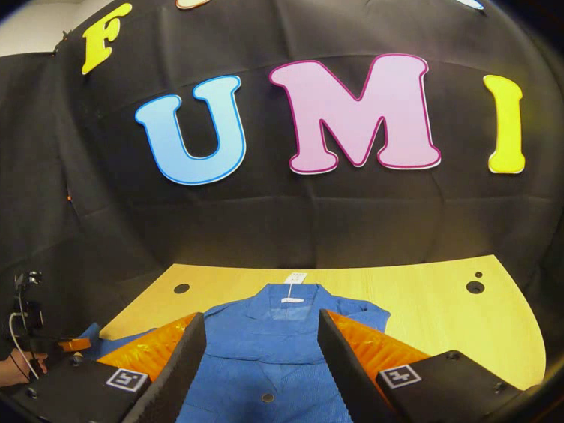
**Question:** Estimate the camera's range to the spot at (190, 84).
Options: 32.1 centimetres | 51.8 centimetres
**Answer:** 51.8 centimetres

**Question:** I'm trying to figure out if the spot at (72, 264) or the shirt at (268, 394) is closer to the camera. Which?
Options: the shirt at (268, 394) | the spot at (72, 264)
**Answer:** the shirt at (268, 394)

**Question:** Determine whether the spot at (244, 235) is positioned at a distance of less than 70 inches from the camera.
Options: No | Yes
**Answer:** Yes

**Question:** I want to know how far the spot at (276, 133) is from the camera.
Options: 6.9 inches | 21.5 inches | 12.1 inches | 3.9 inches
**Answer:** 21.5 inches

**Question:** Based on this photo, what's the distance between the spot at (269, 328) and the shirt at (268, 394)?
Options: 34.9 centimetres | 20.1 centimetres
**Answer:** 20.1 centimetres

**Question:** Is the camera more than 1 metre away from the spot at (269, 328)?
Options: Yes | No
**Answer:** No

